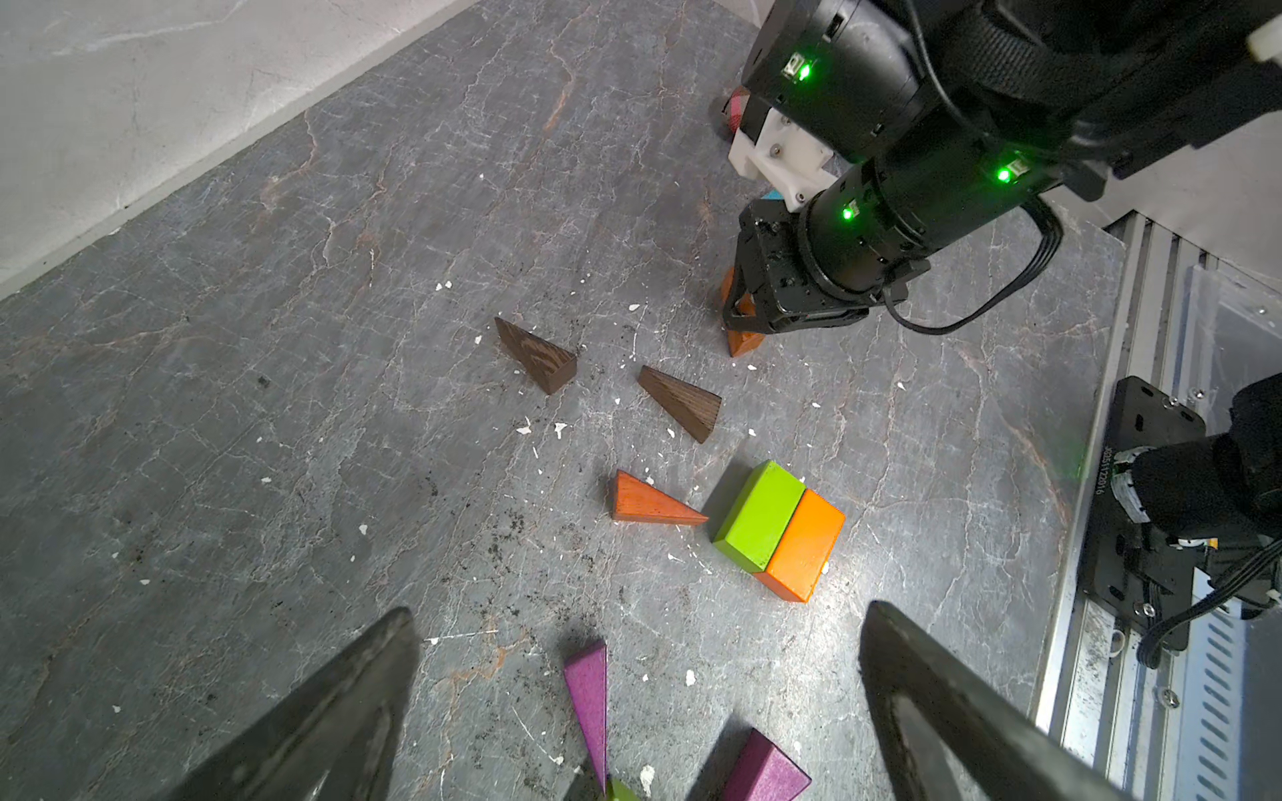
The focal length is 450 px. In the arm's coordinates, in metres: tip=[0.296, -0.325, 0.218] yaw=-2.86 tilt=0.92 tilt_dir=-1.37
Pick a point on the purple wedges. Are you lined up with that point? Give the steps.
Purple wedges: pixel (589, 693)
Where the gripper would land if lowered vertically: (604, 622)
Error right in the picture: about -0.008 m
Error up in the picture: about -0.031 m
Picture right, in the arm's axes = (cos(yaw), sin(yaw)) = (cos(-2.86), sin(-2.86)) = (-0.961, -0.278)
Picture up, in the arm's axes = (-sin(yaw), cos(yaw)) = (0.278, -0.961)
Move = error right * picture right + error up * picture up = -0.008 * (-0.961, -0.278) + (-0.031) * (0.278, -0.961) = (-0.001, 0.032) m
Target = tip + move = (0.296, -0.325) + (-0.001, 0.032) = (0.295, -0.293) m
Distance to move = sqrt((-0.001)^2 + 0.032^2) = 0.032 m
Lined up (within 0.02 m)? 0.032 >= 0.02, so no
